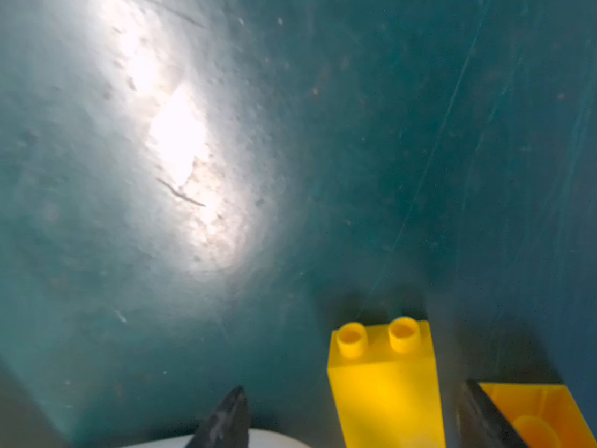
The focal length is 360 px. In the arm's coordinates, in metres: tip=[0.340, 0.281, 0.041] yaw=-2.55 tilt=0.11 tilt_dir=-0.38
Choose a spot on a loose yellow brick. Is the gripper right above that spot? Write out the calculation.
Loose yellow brick: at (387, 404)
Going straight down, the gripper lands at: (344, 367)
Error right in the picture ≈ 0.013 m
Error up in the picture ≈ -0.013 m
Picture right, in the arm's axes = (cos(yaw), sin(yaw)) = (cos(-2.55), sin(-2.55)) = (-0.830, -0.558)
Picture up, in the arm's axes = (-sin(yaw), cos(yaw)) = (0.558, -0.830)
Move = error right × picture right + error up × picture up = 0.013 × (-0.830, -0.558) + (-0.013) × (0.558, -0.830) = (-0.018, 0.004) m
Target = tip + move = (0.340, 0.281) + (-0.018, 0.004) = (0.322, 0.285) m
Distance to move = √((-0.018)² + 0.004²) = 0.018 m
Lined up (within 0.02 m)? 0.018 < 0.02, so yes
